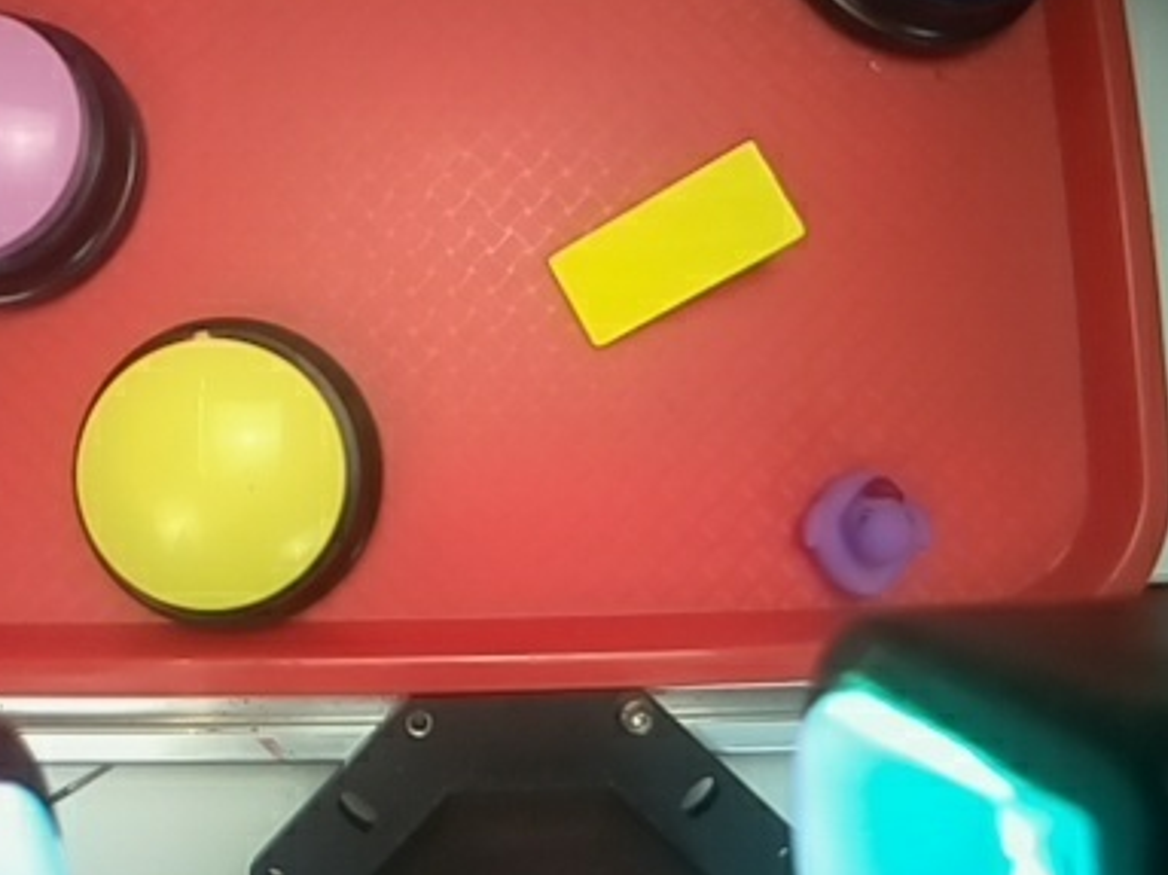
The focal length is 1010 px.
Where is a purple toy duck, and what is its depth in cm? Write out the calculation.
Location: (867, 535)
Endpoints: (820, 493), (904, 569)
Apparent size = sqrt((904 - 820)^2 + (569 - 493)^2) = 113 px
Actual size: about 3.2 cm
Distance = focal length * actual size / apparent size = 1010 * 3.2 / 113 = 28.6 cm
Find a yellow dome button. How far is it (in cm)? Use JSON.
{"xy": [218, 471], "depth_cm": 25.8}
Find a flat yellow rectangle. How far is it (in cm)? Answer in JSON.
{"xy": [681, 245], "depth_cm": 28.3}
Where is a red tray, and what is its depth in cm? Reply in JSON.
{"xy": [431, 59], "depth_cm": 30.3}
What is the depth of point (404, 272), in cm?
29.8
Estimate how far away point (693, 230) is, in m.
0.281
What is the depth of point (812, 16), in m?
0.306
